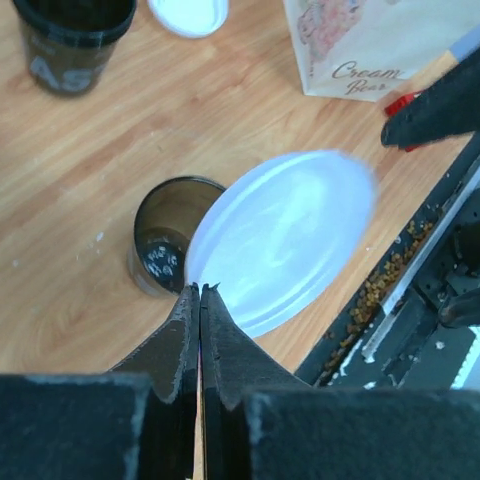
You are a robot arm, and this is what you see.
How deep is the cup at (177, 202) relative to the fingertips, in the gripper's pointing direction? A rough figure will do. Around 156 millimeters to go.
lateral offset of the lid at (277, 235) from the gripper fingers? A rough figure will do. Approximately 30 millimeters to the right.
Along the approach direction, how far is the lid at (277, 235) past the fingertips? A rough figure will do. Something like 31 millimeters.
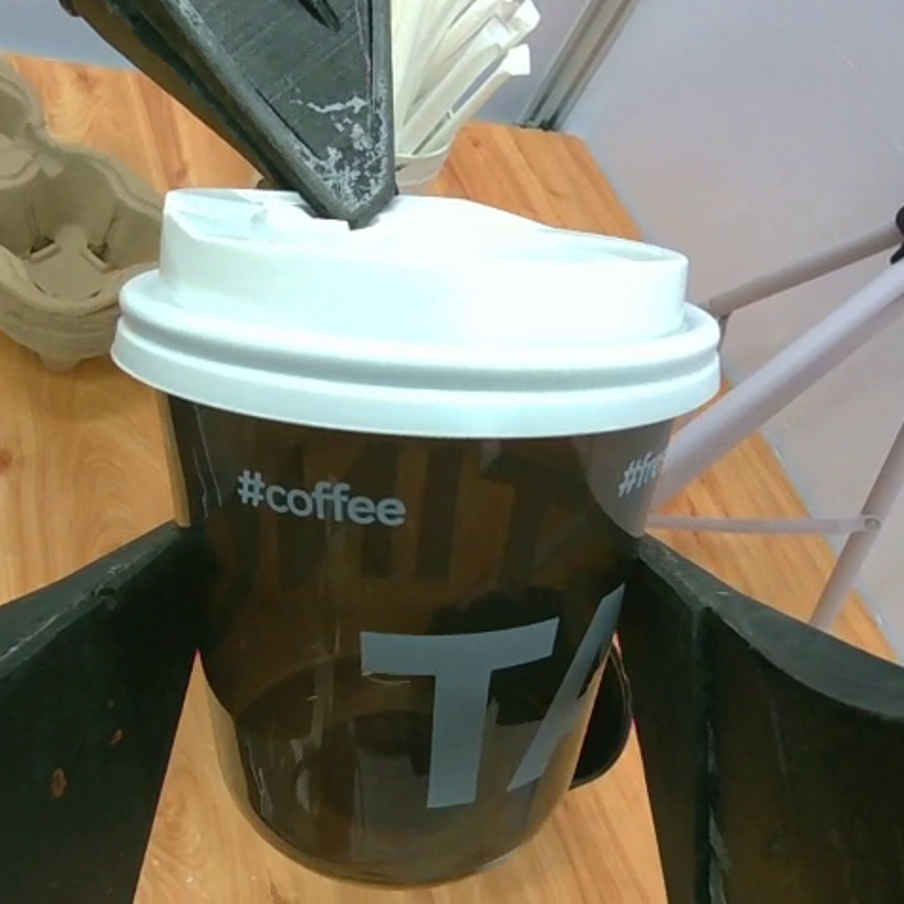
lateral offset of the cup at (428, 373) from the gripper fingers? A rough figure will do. Approximately 5 millimeters to the right.
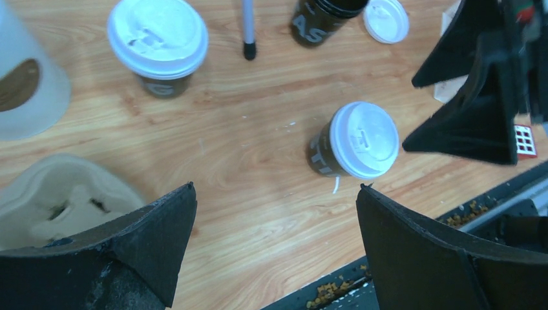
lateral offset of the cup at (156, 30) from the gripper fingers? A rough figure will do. Approximately 114 millimeters to the left.
